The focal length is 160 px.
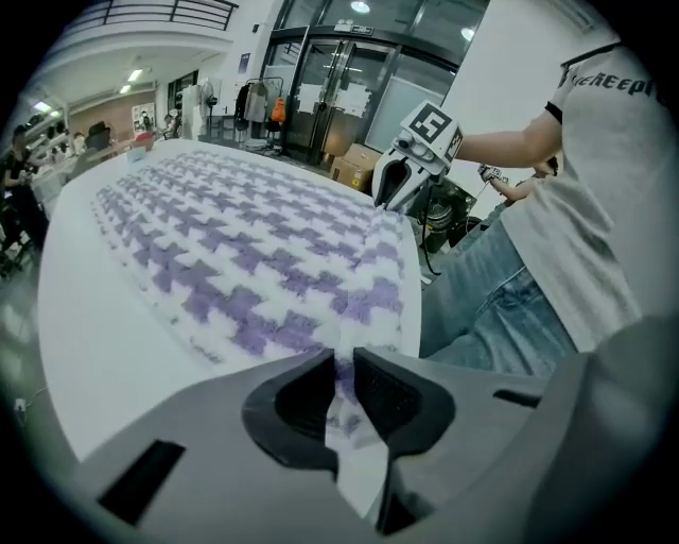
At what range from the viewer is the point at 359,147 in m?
3.593

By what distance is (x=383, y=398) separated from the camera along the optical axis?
0.073m

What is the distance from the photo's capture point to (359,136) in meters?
3.755

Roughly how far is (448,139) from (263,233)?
0.268m

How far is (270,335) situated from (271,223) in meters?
0.116

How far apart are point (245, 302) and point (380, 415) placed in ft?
0.401

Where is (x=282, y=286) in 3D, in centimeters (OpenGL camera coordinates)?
(-5.0, -1.0, -13.1)

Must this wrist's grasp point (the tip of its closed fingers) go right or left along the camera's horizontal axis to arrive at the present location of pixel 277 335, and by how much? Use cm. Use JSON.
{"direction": "left", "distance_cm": 5.7}

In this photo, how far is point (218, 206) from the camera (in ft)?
0.498

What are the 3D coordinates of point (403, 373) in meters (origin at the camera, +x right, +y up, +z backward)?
(0.029, -0.047, -0.067)

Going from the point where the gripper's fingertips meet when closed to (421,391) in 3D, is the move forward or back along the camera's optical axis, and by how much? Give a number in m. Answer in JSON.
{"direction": "back", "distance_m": 0.058}

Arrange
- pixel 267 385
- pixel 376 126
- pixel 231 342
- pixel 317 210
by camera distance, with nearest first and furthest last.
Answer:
pixel 267 385 → pixel 231 342 → pixel 317 210 → pixel 376 126

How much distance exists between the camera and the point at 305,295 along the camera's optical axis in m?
0.133

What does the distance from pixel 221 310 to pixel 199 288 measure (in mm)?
24

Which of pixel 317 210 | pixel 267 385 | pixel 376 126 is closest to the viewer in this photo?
pixel 267 385

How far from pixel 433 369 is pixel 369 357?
0.120 ft

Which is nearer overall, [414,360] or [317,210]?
[414,360]

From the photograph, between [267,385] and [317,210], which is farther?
[317,210]

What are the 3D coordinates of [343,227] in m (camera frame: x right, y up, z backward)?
(0.001, 0.061, -0.204)

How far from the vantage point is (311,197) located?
9.18 inches

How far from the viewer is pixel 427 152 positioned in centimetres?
19.5

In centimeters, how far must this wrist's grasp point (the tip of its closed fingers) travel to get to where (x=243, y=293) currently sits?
9.5

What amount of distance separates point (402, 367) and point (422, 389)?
1.8cm

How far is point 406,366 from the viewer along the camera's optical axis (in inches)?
2.84

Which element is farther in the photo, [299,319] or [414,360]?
[299,319]

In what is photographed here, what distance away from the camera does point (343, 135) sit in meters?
3.843

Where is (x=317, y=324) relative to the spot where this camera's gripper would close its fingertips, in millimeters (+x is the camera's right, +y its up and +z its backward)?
(-27, 15, -12)
